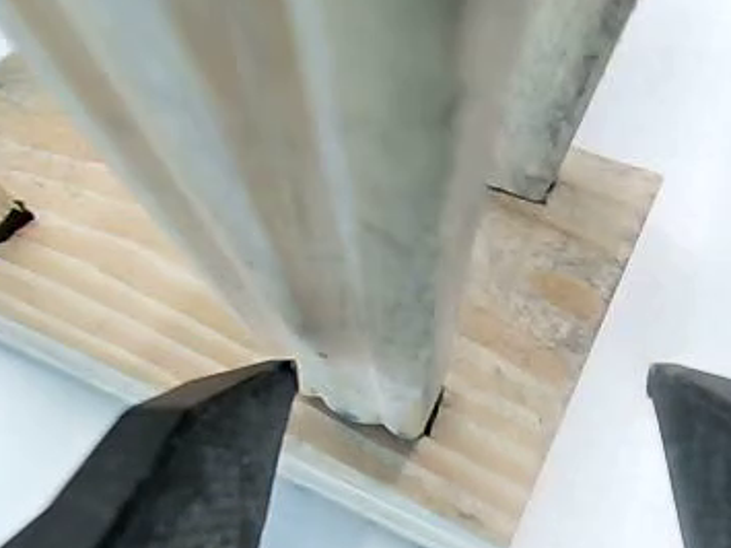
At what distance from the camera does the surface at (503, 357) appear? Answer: approx. 16.0 cm
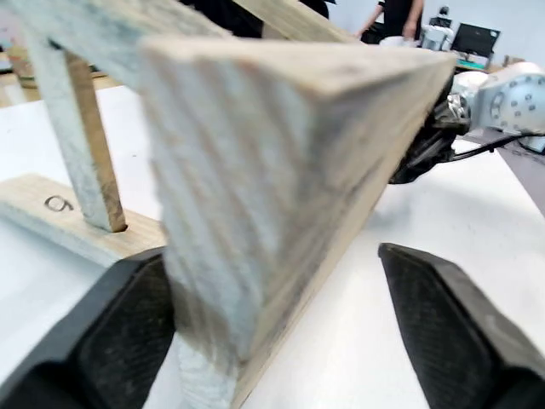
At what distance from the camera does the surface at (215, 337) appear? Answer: approx. 7.7 cm
